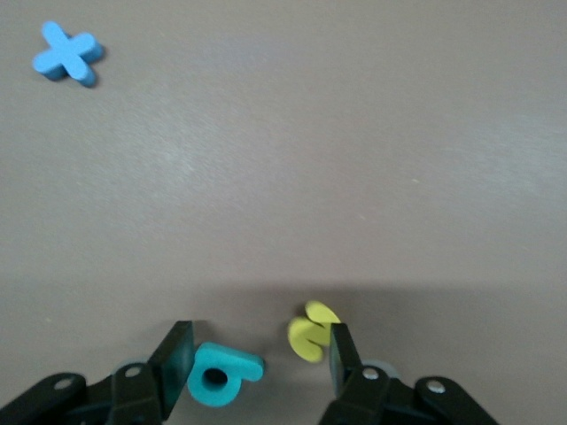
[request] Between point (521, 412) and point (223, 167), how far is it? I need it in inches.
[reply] 7.4 inches
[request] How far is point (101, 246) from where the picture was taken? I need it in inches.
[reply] 6.4 inches
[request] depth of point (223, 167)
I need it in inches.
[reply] 6.6 inches
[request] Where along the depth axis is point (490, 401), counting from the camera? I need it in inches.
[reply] 6.5 inches
